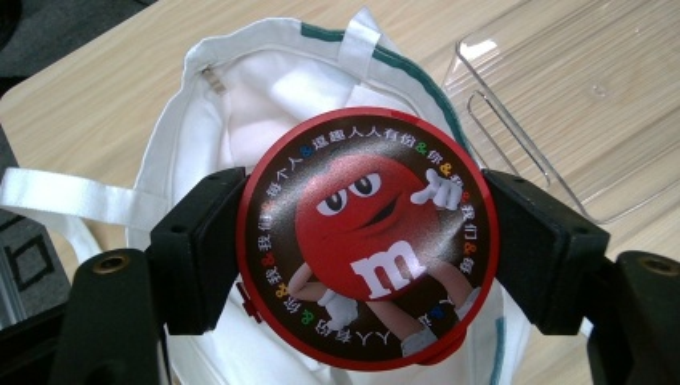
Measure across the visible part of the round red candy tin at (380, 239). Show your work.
True size ≈ 6.5 cm
Edge pixels: (238, 239), (497, 239)
Apparent size = 497 − 238 = 259 px
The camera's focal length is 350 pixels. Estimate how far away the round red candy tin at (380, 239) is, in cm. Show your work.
Distance = focal length × true size ÷ apparent size = 350 × 6.5 ÷ 259 = 8.8 cm
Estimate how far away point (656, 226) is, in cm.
28.8
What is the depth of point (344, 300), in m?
0.083
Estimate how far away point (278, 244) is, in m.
0.085
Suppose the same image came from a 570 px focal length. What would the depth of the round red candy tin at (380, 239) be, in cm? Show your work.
Distance = focal length × true size ÷ apparent size = 570 × 6.5 ÷ 259 = 14.3 cm
